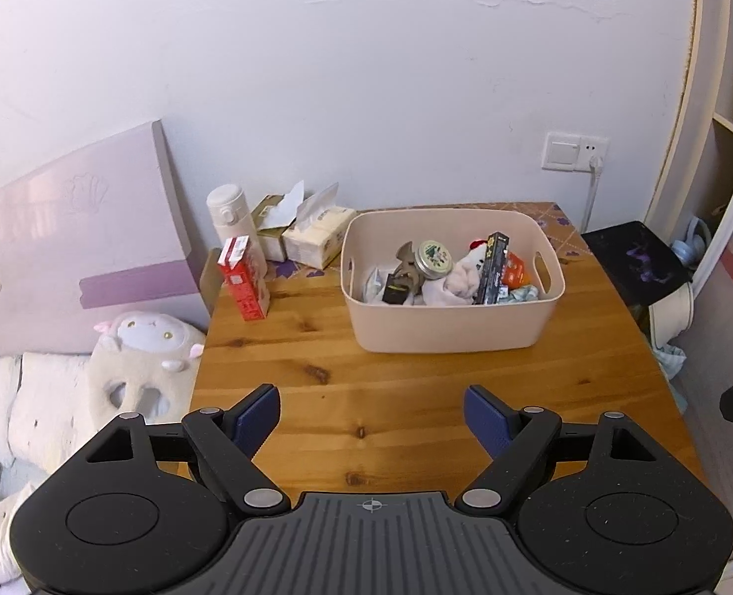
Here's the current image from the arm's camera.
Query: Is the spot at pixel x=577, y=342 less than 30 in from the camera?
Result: yes
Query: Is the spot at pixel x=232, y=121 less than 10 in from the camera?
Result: no
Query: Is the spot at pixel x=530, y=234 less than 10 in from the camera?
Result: no
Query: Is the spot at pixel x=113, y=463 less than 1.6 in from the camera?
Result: no
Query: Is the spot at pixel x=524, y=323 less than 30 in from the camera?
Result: yes
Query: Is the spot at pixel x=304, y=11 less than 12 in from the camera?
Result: no
